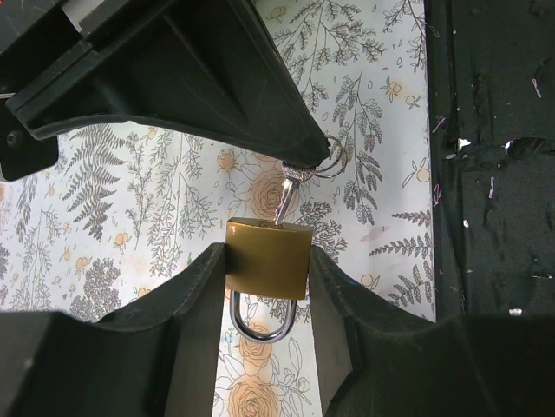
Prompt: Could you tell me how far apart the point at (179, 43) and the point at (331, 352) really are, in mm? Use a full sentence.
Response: distance from the point at (179, 43) to the point at (331, 352) is roughly 115 millimetres

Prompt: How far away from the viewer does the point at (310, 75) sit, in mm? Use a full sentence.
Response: The distance from the camera to the point at (310, 75) is 260 millimetres.

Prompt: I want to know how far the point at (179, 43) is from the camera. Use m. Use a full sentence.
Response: From the viewpoint of this photo, the point at (179, 43) is 0.123 metres away.

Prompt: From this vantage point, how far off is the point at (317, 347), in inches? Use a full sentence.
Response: The estimated depth of the point at (317, 347) from the camera is 4.5 inches.

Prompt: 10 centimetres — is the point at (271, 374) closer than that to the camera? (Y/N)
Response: N

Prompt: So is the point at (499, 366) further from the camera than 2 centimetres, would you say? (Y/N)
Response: Y

